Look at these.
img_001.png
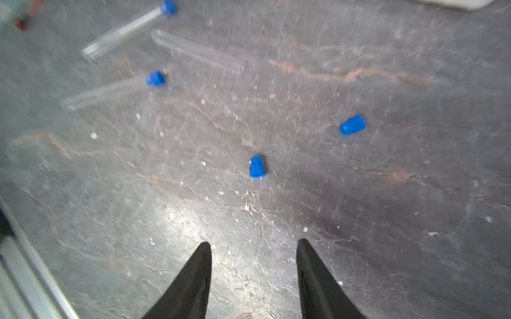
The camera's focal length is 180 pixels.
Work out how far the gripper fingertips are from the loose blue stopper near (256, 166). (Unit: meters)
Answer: 0.106 m
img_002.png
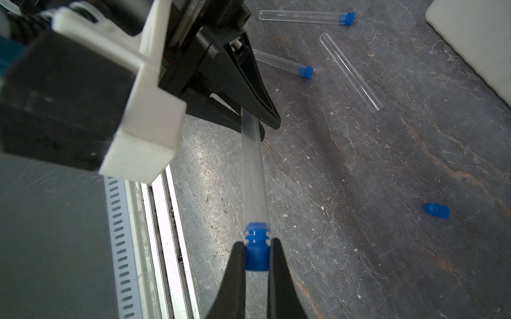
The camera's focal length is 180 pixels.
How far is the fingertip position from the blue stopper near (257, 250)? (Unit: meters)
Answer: 0.012 m
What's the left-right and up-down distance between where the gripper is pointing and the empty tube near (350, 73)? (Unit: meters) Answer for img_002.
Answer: right: 0.158 m and up: 0.069 m
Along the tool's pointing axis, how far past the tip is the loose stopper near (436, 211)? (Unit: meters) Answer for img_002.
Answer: 0.113 m
